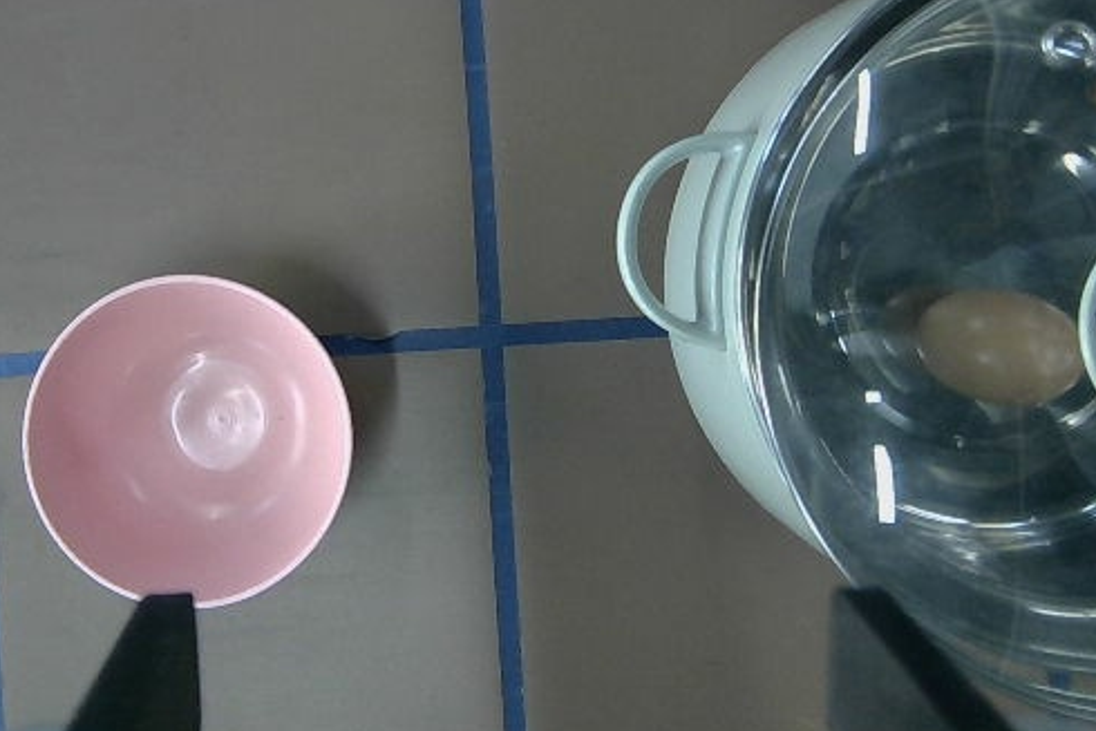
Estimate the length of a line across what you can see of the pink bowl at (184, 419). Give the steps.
Real size ≈ 13.3 cm
Edges: (26, 423), (349, 455)
Size in pixels = √((349 − 26)² + (455 − 423)²) = 325 px
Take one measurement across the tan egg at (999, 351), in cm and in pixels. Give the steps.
Real size ≈ 4.1 cm
Edges: (999, 291), (999, 403)
Size in pixels = 403 − 291 = 112 px
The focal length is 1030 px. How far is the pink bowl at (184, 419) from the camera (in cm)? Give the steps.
Depth = focal length × real size / size in pixels = 1030 × 13.3 / 325 = 42.2 cm
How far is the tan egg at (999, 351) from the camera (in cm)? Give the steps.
Depth = focal length × real size / size in pixels = 1030 × 4.1 / 112 = 37.7 cm
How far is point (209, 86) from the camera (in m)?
0.47
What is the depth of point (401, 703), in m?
0.47
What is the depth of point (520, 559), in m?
0.47
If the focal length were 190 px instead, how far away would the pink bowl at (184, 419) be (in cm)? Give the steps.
Depth = focal length × real size / size in pixels = 190 × 13.3 / 325 = 7.8 cm
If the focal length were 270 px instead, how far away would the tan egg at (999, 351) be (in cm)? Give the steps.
Depth = focal length × real size / size in pixels = 270 × 4.1 / 112 = 9.9 cm
